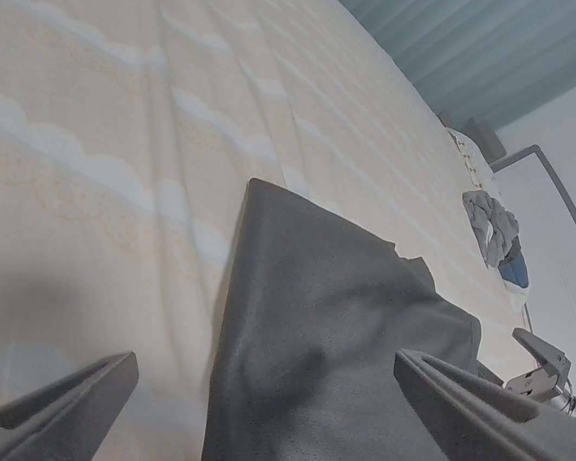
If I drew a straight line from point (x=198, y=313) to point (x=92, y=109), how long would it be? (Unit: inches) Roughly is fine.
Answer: 4 in
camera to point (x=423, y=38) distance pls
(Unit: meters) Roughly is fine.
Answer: 1.27 m
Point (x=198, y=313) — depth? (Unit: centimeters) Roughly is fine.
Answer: 11 cm
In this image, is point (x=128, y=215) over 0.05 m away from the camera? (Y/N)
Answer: Y
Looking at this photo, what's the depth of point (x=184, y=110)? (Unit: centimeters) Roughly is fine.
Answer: 14 cm
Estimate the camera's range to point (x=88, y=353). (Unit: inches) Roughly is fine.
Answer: 3 in
